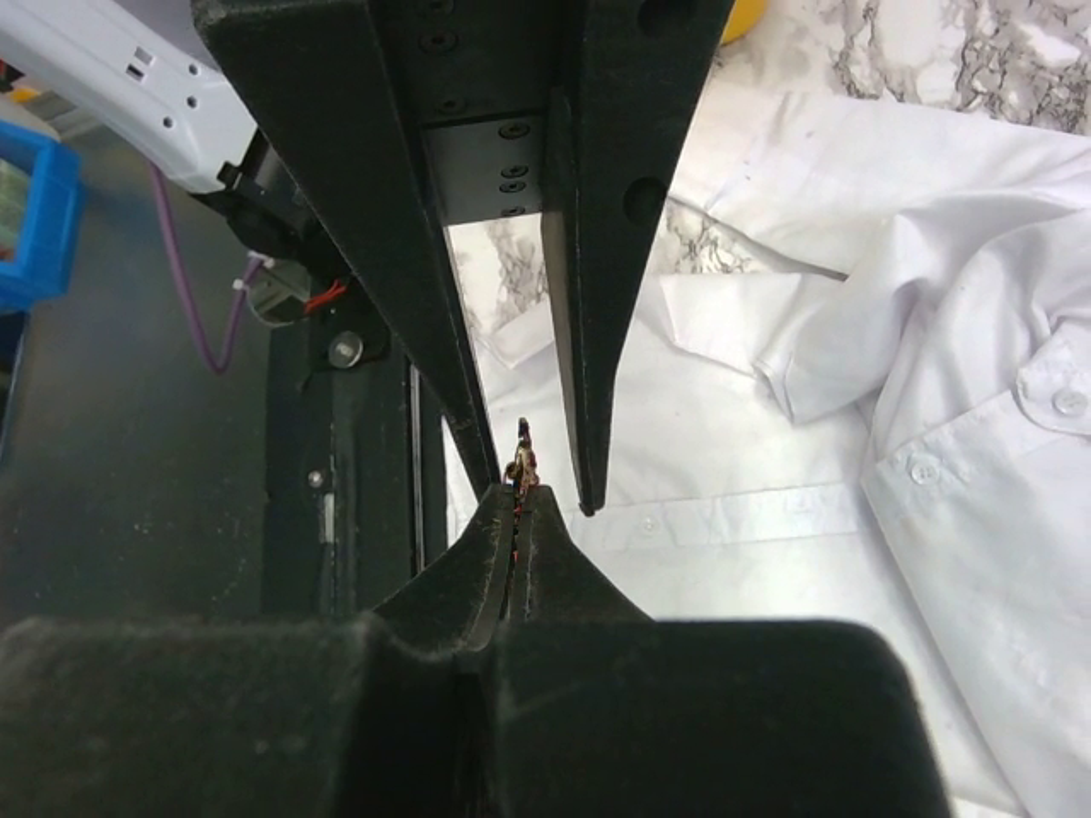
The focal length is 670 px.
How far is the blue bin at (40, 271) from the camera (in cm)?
63.7
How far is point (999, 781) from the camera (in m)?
0.32
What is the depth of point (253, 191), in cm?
40.5
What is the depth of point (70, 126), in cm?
72.8
